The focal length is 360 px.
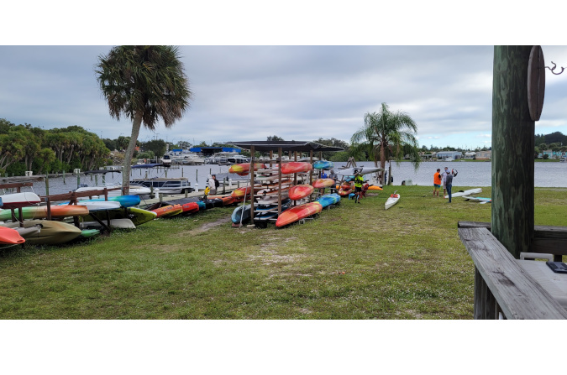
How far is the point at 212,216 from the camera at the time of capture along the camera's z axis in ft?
43.2

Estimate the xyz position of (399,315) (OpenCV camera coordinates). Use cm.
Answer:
(136, 149, 420)

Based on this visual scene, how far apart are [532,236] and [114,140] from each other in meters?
46.1

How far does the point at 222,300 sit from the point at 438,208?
35.6ft

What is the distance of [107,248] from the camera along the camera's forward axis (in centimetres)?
827

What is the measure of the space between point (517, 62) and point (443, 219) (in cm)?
944

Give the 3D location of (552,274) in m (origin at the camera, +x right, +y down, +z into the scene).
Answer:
(1.67, 0.54, 2.22)

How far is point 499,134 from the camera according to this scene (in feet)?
8.07

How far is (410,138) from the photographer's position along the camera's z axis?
86.4 ft

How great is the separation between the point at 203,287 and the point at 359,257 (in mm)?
3043

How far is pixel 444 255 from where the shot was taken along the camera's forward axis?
22.6 feet

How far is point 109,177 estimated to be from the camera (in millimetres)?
42073

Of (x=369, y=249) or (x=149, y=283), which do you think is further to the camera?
(x=369, y=249)

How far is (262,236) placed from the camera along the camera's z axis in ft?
31.0

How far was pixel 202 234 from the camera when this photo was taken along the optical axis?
997 cm

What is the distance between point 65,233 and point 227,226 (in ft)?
14.0

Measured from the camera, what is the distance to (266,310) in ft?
14.5

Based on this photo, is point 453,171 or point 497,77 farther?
point 453,171

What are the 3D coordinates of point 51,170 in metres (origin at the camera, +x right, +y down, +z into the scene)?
(-17.37, -1.26, 27.02)

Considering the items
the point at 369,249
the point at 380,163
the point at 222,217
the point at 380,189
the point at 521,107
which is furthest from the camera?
the point at 380,163

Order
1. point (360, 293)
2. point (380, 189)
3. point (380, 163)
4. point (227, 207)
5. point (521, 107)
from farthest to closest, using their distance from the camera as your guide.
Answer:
point (380, 163) → point (380, 189) → point (227, 207) → point (360, 293) → point (521, 107)

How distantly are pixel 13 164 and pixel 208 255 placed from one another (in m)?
21.7

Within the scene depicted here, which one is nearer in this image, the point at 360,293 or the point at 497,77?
the point at 497,77
